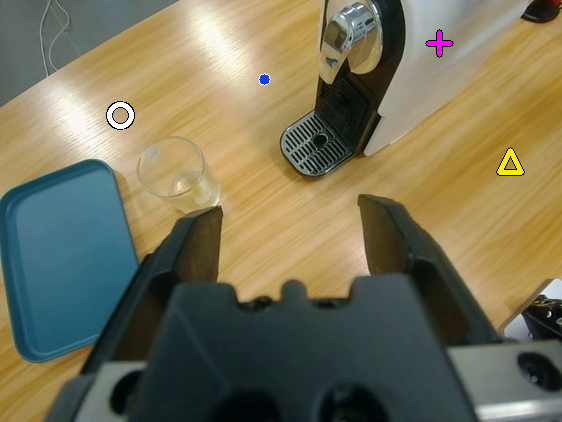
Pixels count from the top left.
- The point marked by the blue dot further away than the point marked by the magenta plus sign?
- Yes
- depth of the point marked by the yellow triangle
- Looking through the camera, the point marked by the yellow triangle is about 0.367 m away.
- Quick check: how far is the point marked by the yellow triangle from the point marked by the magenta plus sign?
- The actual distance between the point marked by the yellow triangle and the point marked by the magenta plus sign is close to 0.270 m.
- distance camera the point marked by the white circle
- The point marked by the white circle appears at a camera distance of 0.390 m.
